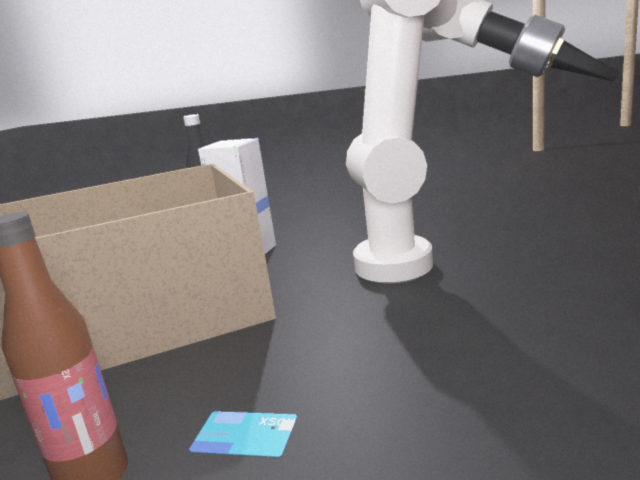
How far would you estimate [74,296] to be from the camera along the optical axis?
58.6cm

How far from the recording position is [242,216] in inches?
24.93

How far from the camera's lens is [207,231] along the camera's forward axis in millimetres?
622

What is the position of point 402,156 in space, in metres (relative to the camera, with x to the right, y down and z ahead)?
(0.108, -0.109, 0.690)

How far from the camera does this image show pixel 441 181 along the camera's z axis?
123.7 cm

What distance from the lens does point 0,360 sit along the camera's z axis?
57.5cm

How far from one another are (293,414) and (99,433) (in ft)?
0.550

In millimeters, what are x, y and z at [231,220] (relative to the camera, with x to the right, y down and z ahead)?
(-105, -23, 630)

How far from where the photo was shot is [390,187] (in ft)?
2.297

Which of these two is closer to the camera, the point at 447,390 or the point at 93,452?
the point at 93,452

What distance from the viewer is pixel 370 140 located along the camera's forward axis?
70.6cm

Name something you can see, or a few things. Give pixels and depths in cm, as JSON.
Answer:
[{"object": "card", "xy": [245, 434], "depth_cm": 47.6}]

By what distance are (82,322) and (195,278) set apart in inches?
8.74

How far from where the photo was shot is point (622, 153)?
1264mm

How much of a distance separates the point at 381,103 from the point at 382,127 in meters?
0.031

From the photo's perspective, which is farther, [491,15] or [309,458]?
[491,15]

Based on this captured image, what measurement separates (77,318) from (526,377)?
1.316 ft

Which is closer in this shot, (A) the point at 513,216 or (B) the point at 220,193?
(B) the point at 220,193
